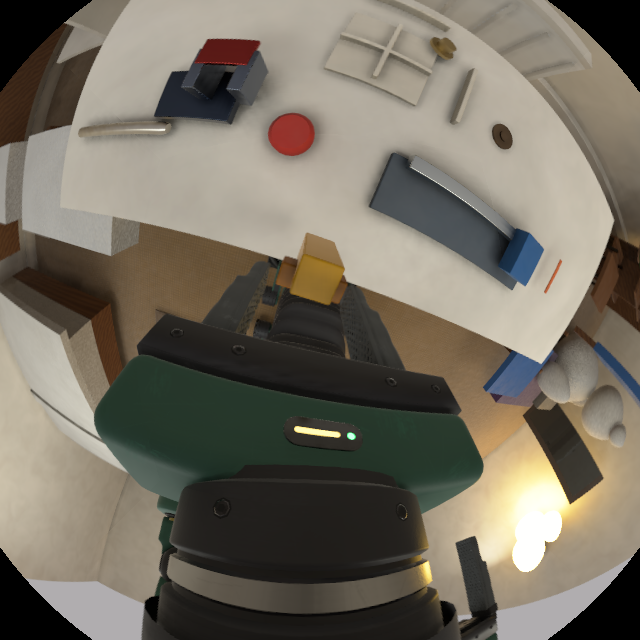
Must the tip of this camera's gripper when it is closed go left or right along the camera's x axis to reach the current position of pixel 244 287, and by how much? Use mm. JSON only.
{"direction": "left", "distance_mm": 31}

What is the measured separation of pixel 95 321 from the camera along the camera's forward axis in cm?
103.7

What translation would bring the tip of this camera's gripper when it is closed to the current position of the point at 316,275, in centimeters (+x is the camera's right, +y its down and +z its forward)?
(0.8, -0.8, -0.9)

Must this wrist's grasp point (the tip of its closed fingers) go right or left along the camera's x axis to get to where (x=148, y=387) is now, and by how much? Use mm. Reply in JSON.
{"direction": "left", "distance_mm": 29}

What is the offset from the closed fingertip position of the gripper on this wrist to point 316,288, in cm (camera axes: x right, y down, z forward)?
(0.8, 0.1, -0.3)

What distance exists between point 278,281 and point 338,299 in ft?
0.182

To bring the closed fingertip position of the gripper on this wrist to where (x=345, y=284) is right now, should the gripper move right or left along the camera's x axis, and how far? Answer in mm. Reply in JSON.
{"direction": "right", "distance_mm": 33}

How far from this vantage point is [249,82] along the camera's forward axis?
161mm

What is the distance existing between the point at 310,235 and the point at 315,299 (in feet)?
0.290

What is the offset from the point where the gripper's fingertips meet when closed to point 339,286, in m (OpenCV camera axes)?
(0.028, -0.004, 0.020)

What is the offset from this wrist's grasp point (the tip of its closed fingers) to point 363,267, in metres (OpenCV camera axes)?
(0.078, -0.056, 0.172)

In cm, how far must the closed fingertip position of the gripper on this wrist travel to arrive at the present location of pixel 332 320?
58.2

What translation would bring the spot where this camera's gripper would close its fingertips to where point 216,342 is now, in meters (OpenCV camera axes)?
(-0.021, 0.032, -0.117)

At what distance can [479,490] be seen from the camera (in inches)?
107.57

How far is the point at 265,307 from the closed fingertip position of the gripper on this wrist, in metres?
1.231

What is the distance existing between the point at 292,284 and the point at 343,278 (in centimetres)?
5.3

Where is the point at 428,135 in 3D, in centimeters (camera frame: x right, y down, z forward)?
(15.8, -26.9, 24.5)

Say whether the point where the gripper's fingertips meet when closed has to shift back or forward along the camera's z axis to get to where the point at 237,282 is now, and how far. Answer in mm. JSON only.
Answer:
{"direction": "back", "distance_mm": 55}

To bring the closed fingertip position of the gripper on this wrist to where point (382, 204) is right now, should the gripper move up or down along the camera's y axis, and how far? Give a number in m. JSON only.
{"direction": "up", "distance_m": 0.134}

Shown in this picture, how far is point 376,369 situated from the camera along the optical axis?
8.0cm
